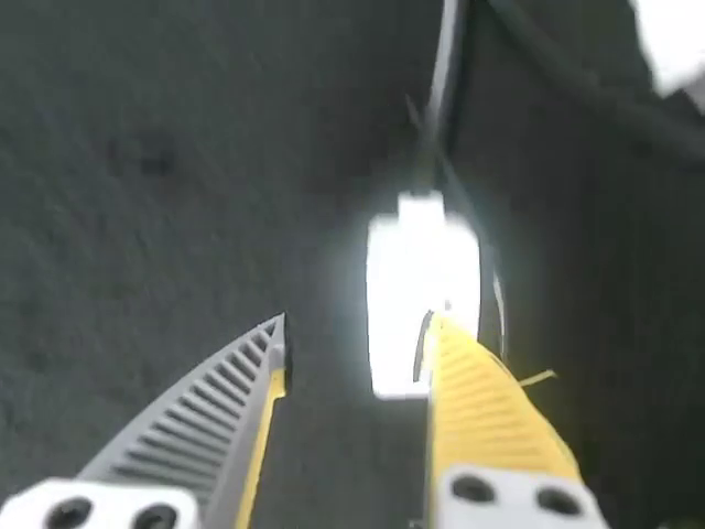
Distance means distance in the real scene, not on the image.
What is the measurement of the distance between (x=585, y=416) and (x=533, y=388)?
0.076 ft

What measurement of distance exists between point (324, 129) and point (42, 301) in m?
0.092

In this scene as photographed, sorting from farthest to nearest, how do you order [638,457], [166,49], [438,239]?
[638,457] > [438,239] > [166,49]

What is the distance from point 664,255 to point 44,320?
0.577 ft

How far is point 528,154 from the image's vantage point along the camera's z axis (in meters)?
0.128

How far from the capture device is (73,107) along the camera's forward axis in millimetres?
119

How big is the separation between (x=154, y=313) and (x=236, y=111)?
62mm

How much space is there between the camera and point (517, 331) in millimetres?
150

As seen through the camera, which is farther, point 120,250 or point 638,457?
point 638,457

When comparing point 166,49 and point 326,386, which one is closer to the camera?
point 166,49

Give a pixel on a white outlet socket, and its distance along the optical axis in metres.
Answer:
[421, 277], 0.141 metres

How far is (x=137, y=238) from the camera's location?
133 mm

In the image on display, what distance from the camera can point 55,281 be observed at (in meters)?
0.137

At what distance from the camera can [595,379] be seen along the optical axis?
16.0 cm

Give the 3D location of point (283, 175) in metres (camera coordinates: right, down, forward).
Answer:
(-0.014, -0.021, 0.127)

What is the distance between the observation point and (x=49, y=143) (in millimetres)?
122

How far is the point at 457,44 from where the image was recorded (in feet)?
0.383

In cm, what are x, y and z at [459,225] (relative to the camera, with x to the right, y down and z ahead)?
(3.2, -0.9, 13.5)
